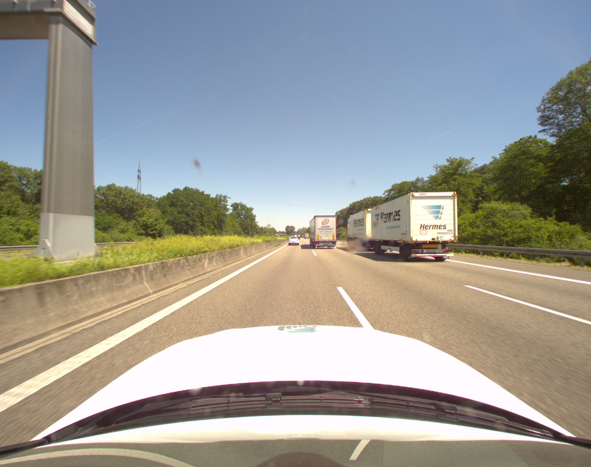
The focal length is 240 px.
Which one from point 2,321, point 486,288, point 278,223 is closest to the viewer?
point 2,321

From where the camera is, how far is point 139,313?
484cm

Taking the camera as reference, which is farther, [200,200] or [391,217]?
[200,200]

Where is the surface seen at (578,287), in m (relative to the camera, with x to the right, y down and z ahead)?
(7.84, 1.48, 6.75)

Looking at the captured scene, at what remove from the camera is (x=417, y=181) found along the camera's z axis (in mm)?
78922

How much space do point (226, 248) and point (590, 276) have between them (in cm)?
1519

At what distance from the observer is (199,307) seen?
526 cm

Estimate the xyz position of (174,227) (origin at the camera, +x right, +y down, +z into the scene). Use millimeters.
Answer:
(-28730, -1419, 56895)

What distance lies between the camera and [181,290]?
22.8 feet

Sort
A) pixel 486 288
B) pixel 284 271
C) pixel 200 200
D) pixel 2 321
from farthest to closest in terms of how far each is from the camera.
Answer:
pixel 200 200, pixel 284 271, pixel 486 288, pixel 2 321

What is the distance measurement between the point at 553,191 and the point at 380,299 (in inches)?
2051

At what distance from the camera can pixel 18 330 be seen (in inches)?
138

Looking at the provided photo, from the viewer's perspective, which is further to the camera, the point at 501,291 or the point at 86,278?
the point at 501,291

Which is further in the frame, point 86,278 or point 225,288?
point 225,288

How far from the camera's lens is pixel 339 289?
6877mm

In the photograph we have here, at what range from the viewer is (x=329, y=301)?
5601mm

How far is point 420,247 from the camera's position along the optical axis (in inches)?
509

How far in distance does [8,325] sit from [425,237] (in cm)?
1392

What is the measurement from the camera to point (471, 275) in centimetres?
883

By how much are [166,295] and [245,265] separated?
256 inches

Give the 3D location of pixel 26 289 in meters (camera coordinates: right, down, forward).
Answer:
(-4.20, 0.87, 3.73)

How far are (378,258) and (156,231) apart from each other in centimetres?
4388

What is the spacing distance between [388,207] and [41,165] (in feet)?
54.0
